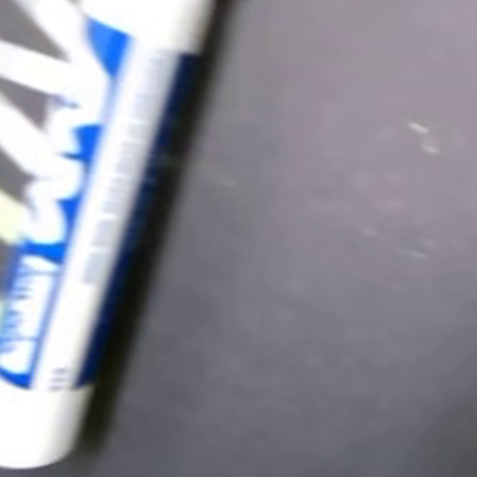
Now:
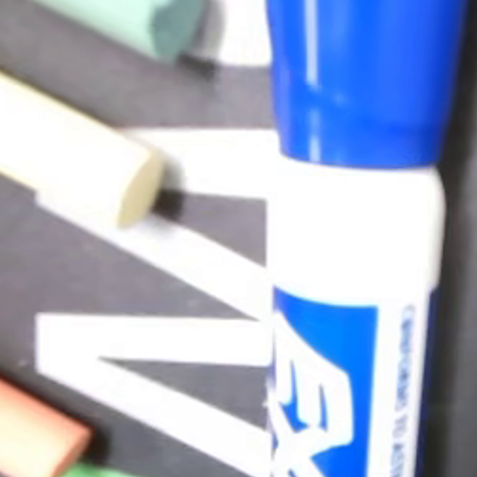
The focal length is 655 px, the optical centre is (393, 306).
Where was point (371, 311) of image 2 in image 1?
[129, 38]
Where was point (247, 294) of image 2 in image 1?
[77, 46]
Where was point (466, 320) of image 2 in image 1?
[214, 110]
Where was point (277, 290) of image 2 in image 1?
[82, 13]
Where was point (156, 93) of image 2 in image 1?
out of view
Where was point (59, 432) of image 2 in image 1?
out of view
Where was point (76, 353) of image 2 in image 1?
out of view
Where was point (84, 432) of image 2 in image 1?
out of view
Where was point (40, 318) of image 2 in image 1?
out of view
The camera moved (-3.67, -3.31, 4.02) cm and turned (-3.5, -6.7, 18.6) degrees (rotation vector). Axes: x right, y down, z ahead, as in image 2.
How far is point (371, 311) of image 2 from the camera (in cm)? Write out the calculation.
Same point in image 1: (129, 38)
Lens distortion: small
With the camera's turn undone = (129, 38) rotated by (3.5, 6.7, -18.6) degrees = (133, 89)
Parallax in x = 133 − 371 = -238 px
Pixels from centre = 133 − 393 = -260 px
Depth = (focal length × move right − pixels from centre × move ahead) ÷ parallax = (655 × (-3.67) − (-260) × 4.02) ÷ (-238) = (-2403.85 − (-1045.2)) ÷ (-238) = -1358.65 ÷ (-238) = 5.7 cm
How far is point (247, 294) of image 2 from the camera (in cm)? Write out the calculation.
Same point in image 1: (77, 46)
Lens distortion: small
With the camera's turn undone = (77, 46) rotated by (3.5, 6.7, -18.6) degrees = (91, 115)
Parallax in y = 115 − 294 = -179 px
Pixels from centre = 115 − 306 = -191 px
Depth = (focal length × move down − pixels from centre × move ahead) ÷ parallax = (655 × (-3.31) − (-191) × 4.02) ÷ (-179) = (-2168.05 − (-767.82)) ÷ (-179) = -1400.23 ÷ (-179) = 7.8 cm
